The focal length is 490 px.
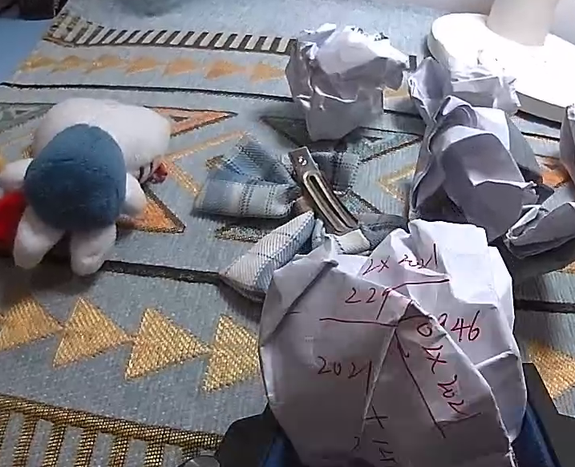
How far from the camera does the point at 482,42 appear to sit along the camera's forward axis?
31.0cm

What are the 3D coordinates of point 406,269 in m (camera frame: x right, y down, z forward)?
(0.021, 0.007, 0.087)

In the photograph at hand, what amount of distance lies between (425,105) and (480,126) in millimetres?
93

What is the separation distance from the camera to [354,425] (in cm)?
8.3

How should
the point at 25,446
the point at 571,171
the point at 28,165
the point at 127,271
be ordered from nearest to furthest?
the point at 25,446, the point at 28,165, the point at 127,271, the point at 571,171

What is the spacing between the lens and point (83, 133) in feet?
0.52

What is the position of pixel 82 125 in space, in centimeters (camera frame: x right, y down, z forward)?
(-7.4, -3.7, 16.2)

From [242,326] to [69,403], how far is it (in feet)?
0.20

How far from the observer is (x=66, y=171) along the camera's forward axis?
146 millimetres

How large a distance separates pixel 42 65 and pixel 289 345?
0.29m

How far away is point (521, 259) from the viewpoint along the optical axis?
0.523ft

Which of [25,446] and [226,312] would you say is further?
[226,312]

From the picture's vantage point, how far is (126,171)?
0.556 feet

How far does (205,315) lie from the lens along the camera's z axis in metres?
0.16

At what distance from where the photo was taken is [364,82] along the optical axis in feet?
0.68

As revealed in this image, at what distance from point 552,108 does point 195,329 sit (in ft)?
0.78

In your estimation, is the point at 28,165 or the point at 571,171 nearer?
the point at 28,165

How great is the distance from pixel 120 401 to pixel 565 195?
0.21m

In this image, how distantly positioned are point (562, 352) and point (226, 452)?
0.13 metres

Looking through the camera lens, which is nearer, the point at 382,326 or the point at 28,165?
the point at 382,326

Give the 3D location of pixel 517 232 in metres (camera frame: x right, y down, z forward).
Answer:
(0.074, -0.001, 0.148)

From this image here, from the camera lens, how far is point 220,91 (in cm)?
26.2

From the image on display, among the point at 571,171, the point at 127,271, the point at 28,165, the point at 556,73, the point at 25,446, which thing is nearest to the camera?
the point at 25,446
